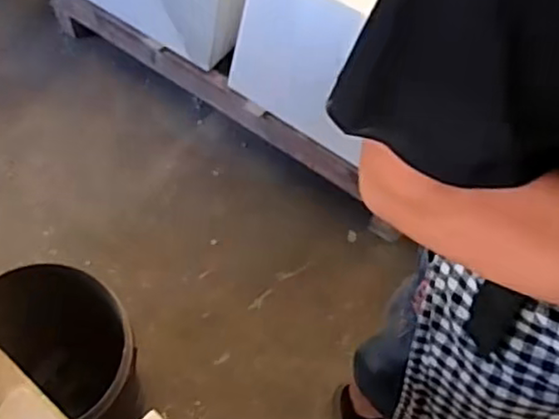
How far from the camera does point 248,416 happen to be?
1423 mm

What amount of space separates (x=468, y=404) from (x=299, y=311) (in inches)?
35.40

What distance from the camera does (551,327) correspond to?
531 mm

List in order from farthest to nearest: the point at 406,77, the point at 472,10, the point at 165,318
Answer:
the point at 165,318 > the point at 406,77 > the point at 472,10

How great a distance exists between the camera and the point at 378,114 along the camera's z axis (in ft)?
1.270

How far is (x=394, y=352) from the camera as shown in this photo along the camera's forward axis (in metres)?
0.787

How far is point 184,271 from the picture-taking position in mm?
1572

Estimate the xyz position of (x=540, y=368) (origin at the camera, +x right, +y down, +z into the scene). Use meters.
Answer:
(0.212, 0.136, 0.568)

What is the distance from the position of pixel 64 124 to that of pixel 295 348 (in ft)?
3.085

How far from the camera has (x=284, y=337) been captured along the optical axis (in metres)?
1.505

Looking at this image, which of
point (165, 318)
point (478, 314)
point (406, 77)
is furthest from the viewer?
point (165, 318)

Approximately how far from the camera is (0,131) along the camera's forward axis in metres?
1.800

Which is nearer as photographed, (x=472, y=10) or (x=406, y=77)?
(x=472, y=10)

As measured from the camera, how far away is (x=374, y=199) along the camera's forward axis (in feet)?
1.461

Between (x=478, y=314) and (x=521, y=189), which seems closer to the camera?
(x=521, y=189)

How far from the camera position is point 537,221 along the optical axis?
0.379 m

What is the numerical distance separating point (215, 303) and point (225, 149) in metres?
0.448

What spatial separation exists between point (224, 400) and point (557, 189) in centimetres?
117.5

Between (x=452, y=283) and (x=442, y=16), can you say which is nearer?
(x=442, y=16)

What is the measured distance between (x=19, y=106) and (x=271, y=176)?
793 millimetres

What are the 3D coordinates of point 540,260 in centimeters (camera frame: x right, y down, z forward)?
(14.0, 3.2, 38.8)

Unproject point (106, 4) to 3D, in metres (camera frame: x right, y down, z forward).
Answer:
(-0.469, -0.539, 1.756)

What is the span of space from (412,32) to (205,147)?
144.2 centimetres
